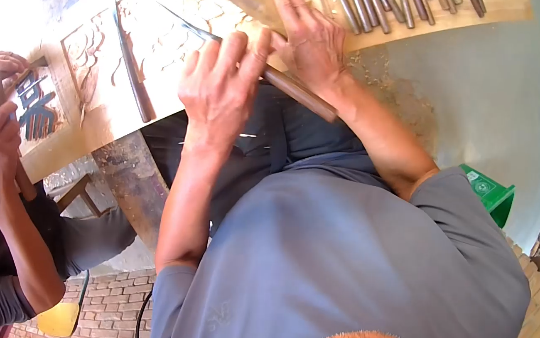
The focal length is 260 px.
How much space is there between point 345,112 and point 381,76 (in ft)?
2.863

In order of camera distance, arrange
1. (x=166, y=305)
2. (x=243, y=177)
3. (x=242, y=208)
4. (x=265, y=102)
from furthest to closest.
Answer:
(x=243, y=177), (x=265, y=102), (x=242, y=208), (x=166, y=305)

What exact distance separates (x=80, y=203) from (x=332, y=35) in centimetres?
153.3

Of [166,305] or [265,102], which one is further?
[265,102]

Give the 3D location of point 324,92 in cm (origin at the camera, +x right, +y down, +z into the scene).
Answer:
(7.8, -10.7, 34.5)

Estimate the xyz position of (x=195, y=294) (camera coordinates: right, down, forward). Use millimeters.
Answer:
(-92, 159, 284)

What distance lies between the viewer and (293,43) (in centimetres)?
31.6

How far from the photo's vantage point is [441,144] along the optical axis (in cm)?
126.0

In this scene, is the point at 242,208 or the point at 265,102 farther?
the point at 265,102

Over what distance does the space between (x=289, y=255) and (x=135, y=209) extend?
0.456 metres

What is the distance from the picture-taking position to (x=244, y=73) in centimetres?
24.1

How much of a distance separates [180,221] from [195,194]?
54mm

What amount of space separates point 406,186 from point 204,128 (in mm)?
325

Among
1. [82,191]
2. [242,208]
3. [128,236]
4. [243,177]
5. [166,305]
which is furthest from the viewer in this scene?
[82,191]

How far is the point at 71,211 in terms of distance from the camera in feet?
3.933

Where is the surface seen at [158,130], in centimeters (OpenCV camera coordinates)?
(-24.2, -8.1, 51.5)

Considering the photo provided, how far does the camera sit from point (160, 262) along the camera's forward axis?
37.0cm

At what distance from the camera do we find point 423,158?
0.351 m

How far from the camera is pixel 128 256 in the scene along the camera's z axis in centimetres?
136.9

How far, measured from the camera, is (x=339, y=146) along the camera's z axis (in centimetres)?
46.2

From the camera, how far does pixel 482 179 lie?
1228mm

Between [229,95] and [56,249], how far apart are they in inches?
34.64

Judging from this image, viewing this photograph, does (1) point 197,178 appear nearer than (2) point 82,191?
Yes
